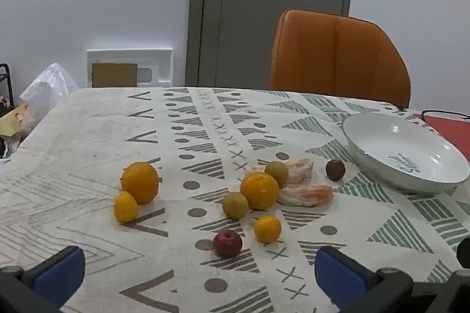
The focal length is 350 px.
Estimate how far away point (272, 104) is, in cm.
60.5
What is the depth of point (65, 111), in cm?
54.3
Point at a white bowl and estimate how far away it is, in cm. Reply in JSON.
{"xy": [396, 150], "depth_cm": 48.7}
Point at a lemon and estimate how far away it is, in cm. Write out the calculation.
Position in the image: (125, 205)
Endpoints: (126, 191), (126, 222)
Size in pixels = 222 - 191 = 31 px
Physical size ≈ 2.9 cm
Depth = focal length * physical size / size in pixels = 350 * 2.9 / 31 = 32.7 cm
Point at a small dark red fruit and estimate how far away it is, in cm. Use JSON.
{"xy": [336, 169], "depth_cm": 40.4}
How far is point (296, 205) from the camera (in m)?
0.363
